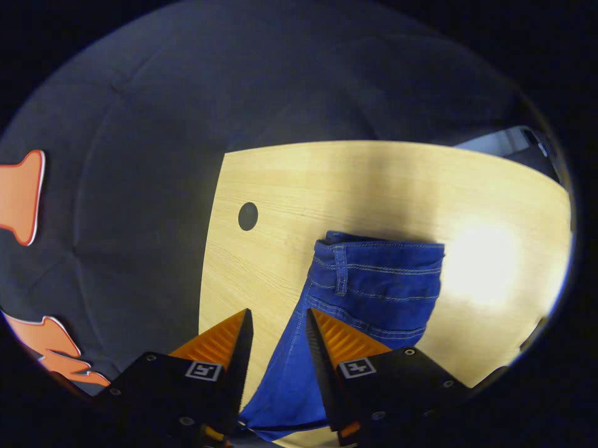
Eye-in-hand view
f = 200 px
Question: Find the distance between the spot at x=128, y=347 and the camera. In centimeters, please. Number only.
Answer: 24.2

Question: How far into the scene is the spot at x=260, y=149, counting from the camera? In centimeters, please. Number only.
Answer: 37.8

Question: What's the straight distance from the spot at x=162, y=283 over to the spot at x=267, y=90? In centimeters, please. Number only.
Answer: 56.3

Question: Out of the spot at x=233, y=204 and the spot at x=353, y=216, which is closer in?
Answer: spot at x=353, y=216

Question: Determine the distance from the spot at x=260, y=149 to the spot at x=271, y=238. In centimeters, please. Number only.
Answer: 21.1

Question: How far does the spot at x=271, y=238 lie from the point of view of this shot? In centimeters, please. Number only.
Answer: 32.9

